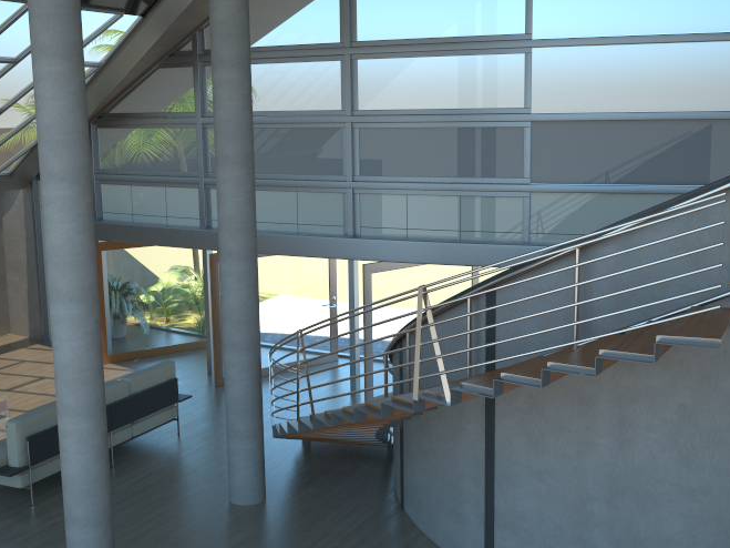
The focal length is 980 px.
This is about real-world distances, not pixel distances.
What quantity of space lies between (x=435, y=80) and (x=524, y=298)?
7120 mm

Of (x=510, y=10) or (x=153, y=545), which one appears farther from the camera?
(x=510, y=10)

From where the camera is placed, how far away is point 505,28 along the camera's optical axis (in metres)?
12.2

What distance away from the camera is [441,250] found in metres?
12.7

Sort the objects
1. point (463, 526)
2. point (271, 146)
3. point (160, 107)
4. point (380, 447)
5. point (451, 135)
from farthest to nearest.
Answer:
point (160, 107), point (271, 146), point (451, 135), point (380, 447), point (463, 526)

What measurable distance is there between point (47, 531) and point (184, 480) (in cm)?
169

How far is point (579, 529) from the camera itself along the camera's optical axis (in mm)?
7568

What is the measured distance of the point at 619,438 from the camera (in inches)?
285

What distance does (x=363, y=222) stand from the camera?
13.5 meters

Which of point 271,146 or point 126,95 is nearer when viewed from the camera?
point 271,146

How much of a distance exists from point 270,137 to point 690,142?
5694mm

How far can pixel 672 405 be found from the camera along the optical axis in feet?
22.9

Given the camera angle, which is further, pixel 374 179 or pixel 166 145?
pixel 166 145

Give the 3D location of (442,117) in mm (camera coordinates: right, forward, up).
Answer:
(1001, 12676, 2021)

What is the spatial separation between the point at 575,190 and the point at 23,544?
293 inches

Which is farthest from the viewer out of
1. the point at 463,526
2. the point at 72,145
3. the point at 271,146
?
the point at 271,146

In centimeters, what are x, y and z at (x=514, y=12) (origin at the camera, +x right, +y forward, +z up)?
(185, 1217, 323)

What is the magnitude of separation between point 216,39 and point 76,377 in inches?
140

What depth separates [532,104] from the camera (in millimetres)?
12263

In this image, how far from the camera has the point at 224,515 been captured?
387 inches

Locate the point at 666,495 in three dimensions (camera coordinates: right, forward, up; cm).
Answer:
(219, 710, -160)

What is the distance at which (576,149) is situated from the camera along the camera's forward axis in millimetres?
12164

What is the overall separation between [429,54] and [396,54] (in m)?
0.46
